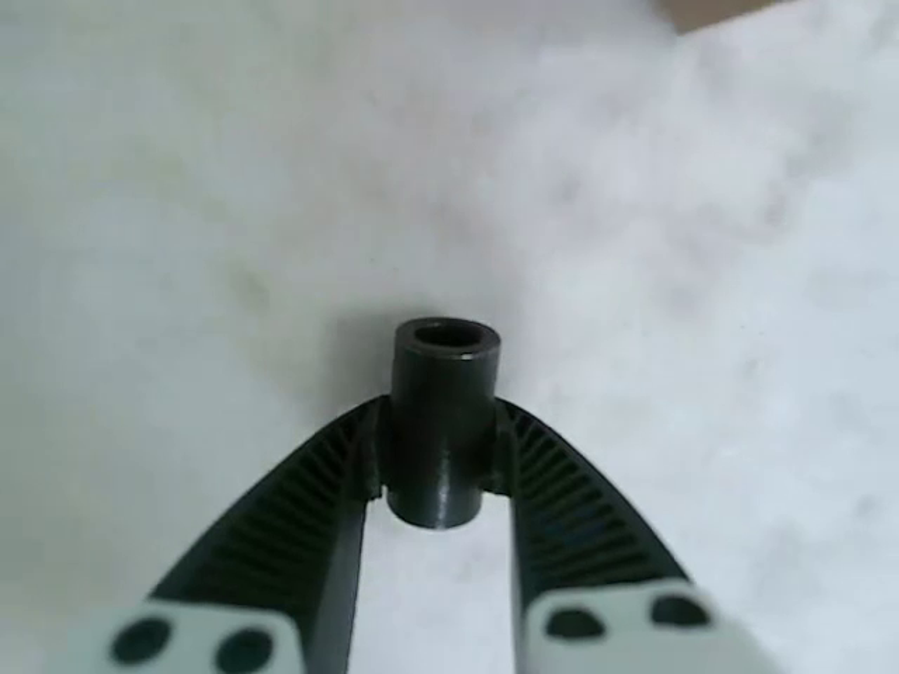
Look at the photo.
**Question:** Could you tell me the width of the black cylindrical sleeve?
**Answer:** 1.9 cm.

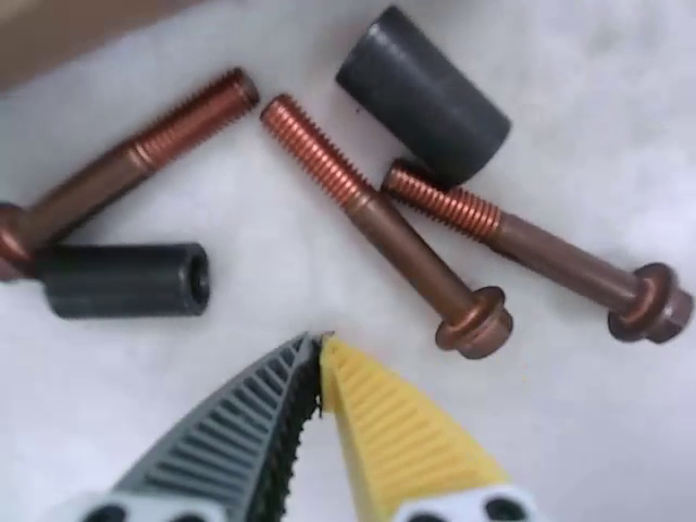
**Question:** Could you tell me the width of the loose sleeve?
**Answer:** 1.9 cm.

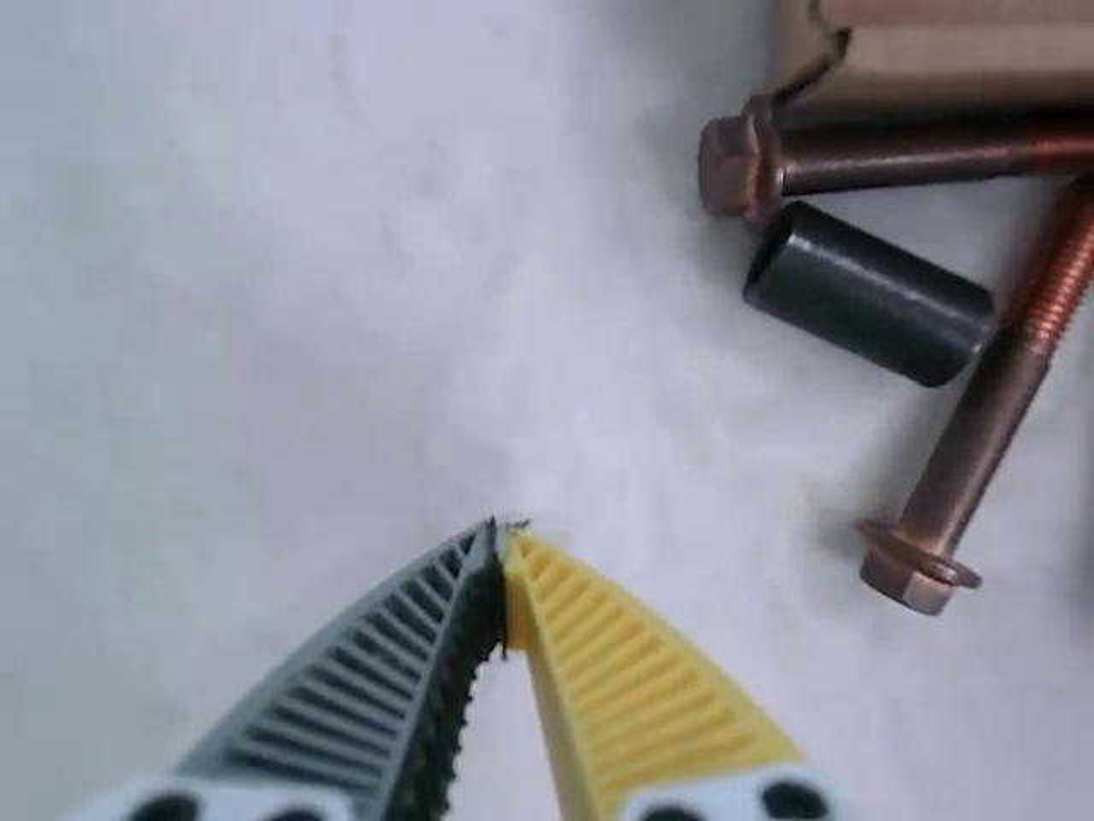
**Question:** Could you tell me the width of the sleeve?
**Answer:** 1.7 cm.

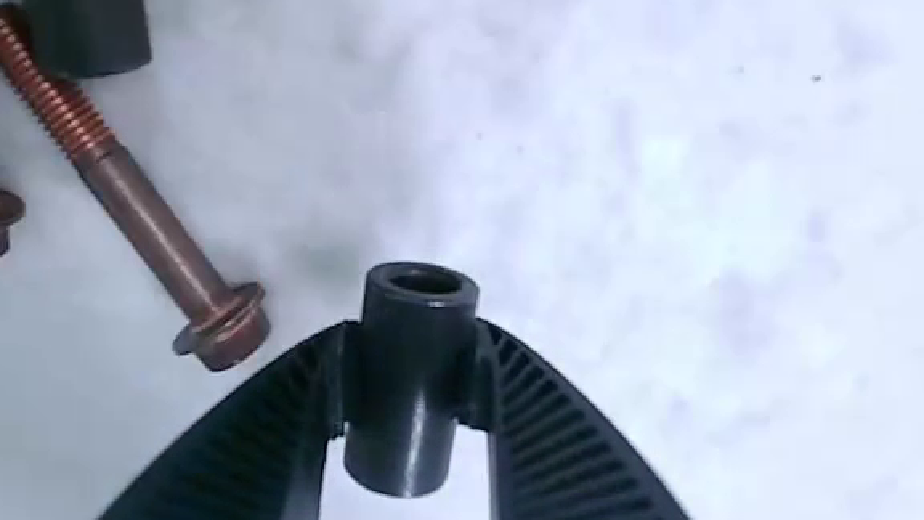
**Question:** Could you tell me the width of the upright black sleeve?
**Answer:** 2.2 cm.

